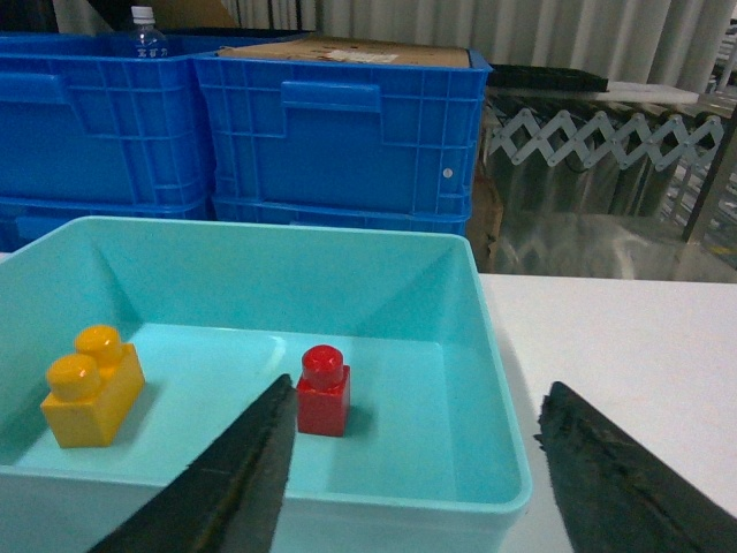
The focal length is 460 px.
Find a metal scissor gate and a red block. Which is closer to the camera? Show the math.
Metal scissor gate: pixel (600, 143), depth ≈ 126.7 cm
Red block: pixel (325, 392), depth ≈ 28.6 cm
Depths: 28.6 < 126.7
Answer: red block
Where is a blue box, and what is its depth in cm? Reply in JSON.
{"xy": [492, 348], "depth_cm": 23.3}
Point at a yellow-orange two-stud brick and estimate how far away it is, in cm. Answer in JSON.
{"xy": [90, 387], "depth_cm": 27.4}
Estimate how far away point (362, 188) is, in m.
0.535
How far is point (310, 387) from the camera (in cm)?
28.9
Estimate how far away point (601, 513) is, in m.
0.079
